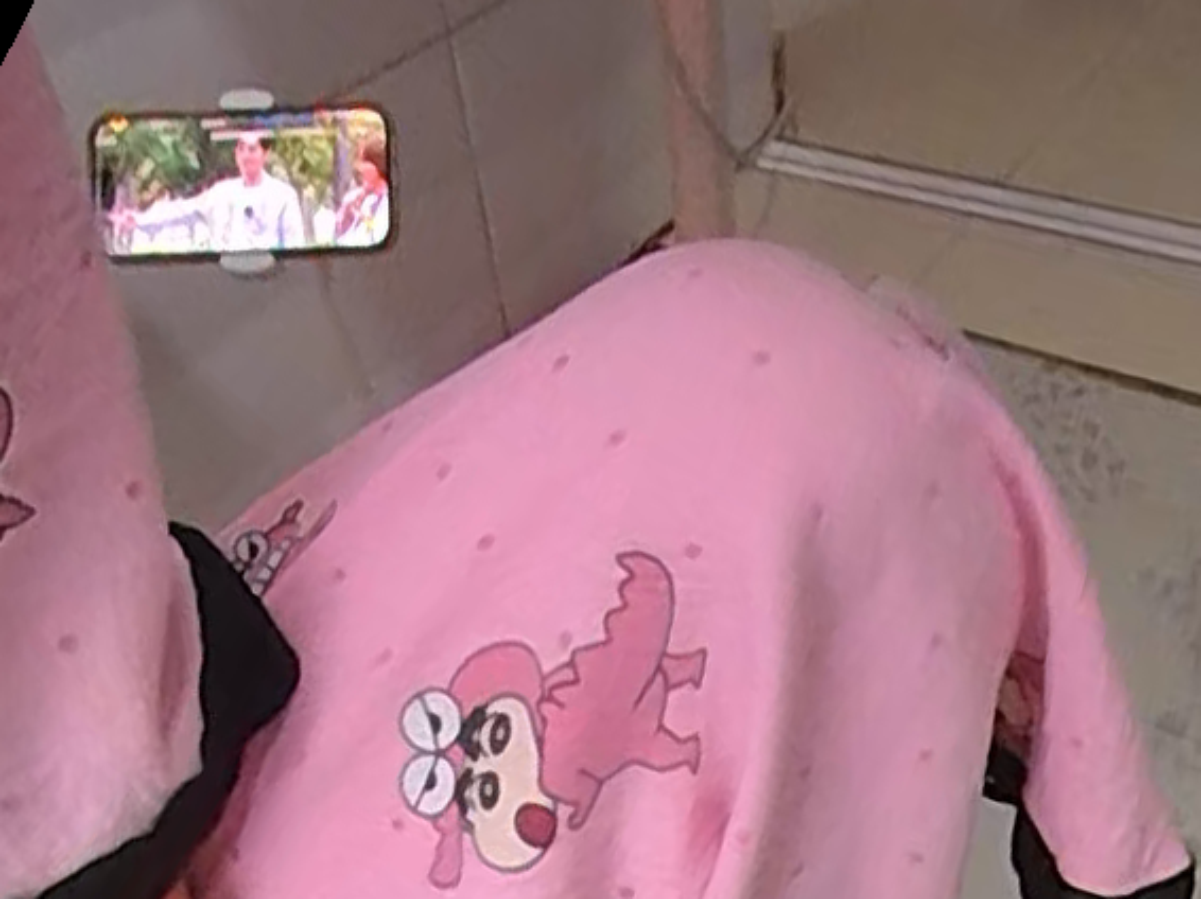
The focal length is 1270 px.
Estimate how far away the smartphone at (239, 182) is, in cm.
59.2
